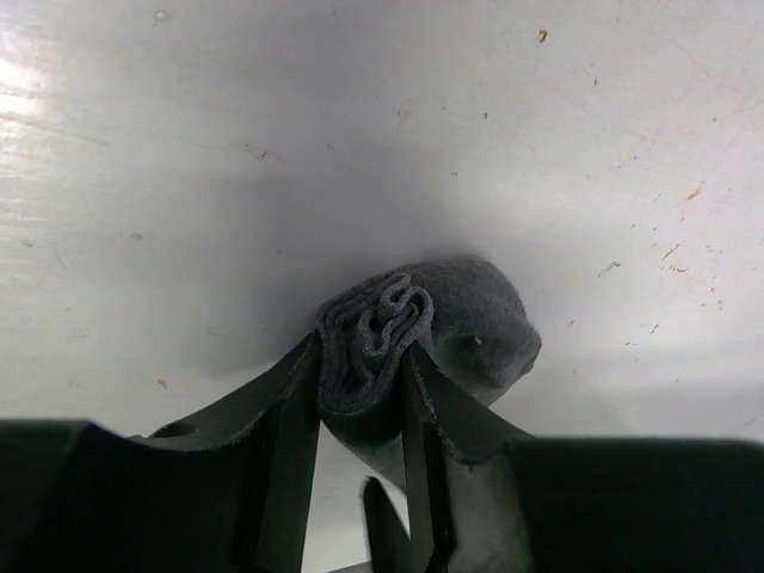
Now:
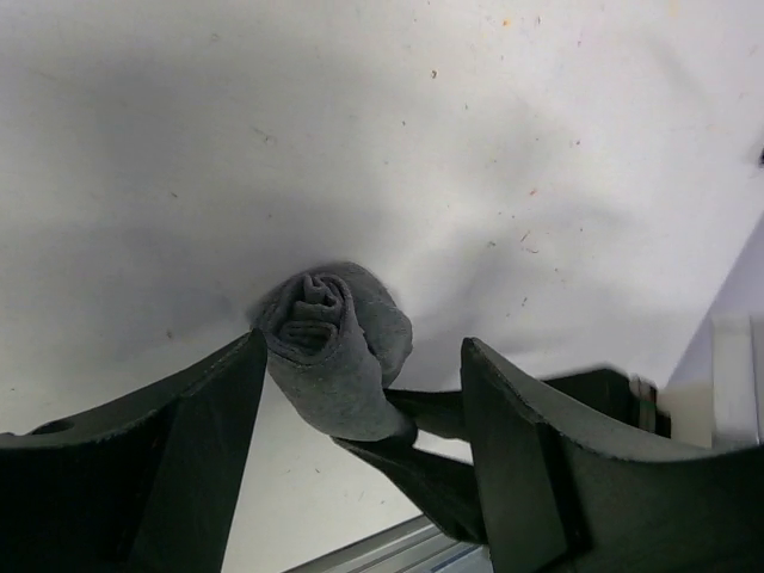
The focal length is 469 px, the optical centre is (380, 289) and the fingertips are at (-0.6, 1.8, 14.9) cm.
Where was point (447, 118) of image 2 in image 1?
[562, 100]
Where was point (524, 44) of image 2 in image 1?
out of view
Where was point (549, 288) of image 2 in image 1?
[694, 317]
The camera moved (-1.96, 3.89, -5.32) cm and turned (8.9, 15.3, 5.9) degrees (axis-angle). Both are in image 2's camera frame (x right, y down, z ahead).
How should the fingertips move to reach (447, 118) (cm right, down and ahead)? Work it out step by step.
Same point in image 1: (562, 100)
Lens distortion: small
Without the rotation = (562, 100) rotated by (-8.9, -15.3, -5.9) degrees = (409, 179)
Disparity in y = 179 − 118 = 61 px
Pixels from centre = 179 − 289 = -110 px
Depth = (focal length × move down − pixels from centre × move ahead) ÷ disparity = (469 × 3.89 − (-110) × (-5.32)) ÷ 61 = (1824.41 − 585.2) ÷ 61 = 1239.21 ÷ 61 = 20.3 cm
Right of the camera = (x − centre x) × depth ÷ focal length = (447 − 380) × 20.3 ÷ 469 = 2.9 cm
Down from the camera = (y − centre y) × depth ÷ focal length = (118 − 289) × 20.3 ÷ 469 = -7.4 cm
From the fingertips = (right, down, depth) − fingertips = (2.9, -7.4, 20.3) − (-0.6, 1.8, 14.9) = (3.5, -9.2, 5.4) cm
Between the fingers? no
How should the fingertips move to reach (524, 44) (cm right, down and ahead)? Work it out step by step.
Same point in image 1: out of view, so can't triangulate
Depth by eye ≈ 21.0 cm
Right of the camera = (x − centre x) × depth ÷ focal length = (524 − 380) × 21.0 ÷ 469 = 6.4 cm
Down from the camera = (y − centre y) × depth ÷ focal length = (44 − 289) × 21.0 ÷ 469 = -11.0 cm
From the fingertips = (right, down, depth) − fingertips = (6.4, -11.0, 21.0) − (-0.6, 1.8, 14.9) = (7.0, -12.8, 6.1) cm
Between the fingers? no
